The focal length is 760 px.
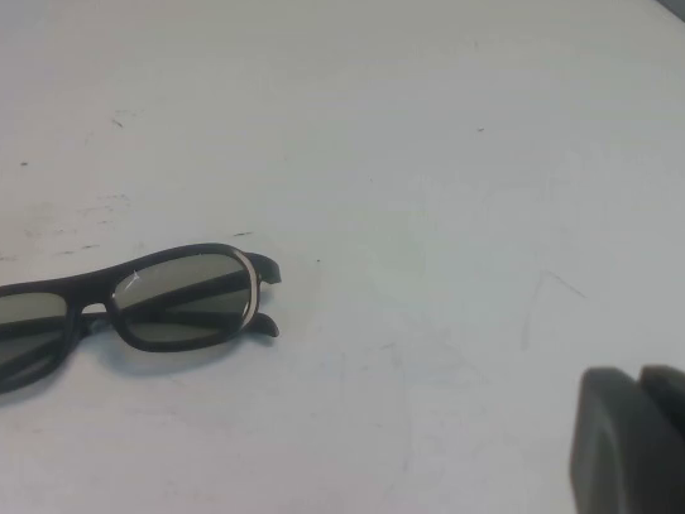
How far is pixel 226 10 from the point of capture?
60.0cm

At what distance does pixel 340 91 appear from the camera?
0.483m

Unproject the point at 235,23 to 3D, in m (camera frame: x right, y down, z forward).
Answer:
(-0.081, -0.176, 0.581)

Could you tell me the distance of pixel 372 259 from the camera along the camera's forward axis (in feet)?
1.163

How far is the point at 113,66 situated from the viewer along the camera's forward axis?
542 mm

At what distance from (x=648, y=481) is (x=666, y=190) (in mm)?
316

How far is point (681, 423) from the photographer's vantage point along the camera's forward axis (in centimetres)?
9.7

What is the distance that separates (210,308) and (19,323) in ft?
0.264

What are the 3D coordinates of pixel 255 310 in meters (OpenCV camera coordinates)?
(-0.037, 0.022, 0.319)

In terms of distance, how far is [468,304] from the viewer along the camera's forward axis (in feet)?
1.065

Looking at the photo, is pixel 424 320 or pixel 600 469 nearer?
pixel 600 469

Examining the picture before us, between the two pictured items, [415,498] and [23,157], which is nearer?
[415,498]

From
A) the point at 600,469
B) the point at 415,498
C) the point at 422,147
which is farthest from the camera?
the point at 422,147

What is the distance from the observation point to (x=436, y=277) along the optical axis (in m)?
0.340

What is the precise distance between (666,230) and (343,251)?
14.7 cm

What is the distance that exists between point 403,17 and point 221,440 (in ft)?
1.246

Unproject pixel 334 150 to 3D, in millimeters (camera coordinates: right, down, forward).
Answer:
(-5, -60, 430)

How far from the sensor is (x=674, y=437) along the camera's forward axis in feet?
0.307

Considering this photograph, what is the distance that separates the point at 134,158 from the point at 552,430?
286 millimetres

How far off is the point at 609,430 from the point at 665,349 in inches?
8.65

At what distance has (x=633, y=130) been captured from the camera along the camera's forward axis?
0.415m

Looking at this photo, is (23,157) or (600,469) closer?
(600,469)

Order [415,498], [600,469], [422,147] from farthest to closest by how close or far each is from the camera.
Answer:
[422,147] > [415,498] > [600,469]
